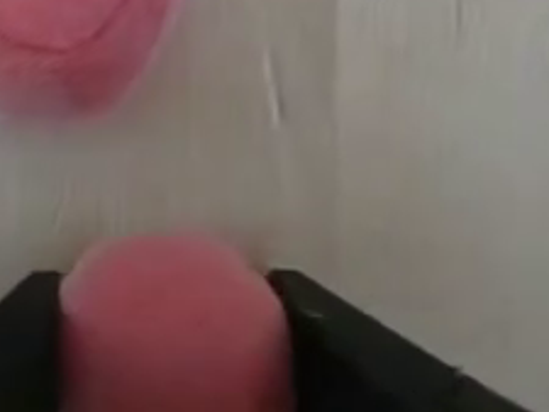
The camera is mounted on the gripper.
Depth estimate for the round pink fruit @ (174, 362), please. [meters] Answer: Around 0.085 m.
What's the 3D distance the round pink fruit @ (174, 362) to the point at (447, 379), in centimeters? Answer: Around 2.7 cm, point to point.
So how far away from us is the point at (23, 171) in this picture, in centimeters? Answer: The camera is 10.3 cm from the point at (23, 171).
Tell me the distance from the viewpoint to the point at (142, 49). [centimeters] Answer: The camera is 9.6 cm from the point at (142, 49).
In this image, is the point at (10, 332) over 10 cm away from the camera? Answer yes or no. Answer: no
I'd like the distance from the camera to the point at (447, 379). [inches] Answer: Roughly 3.2 in from the viewpoint.
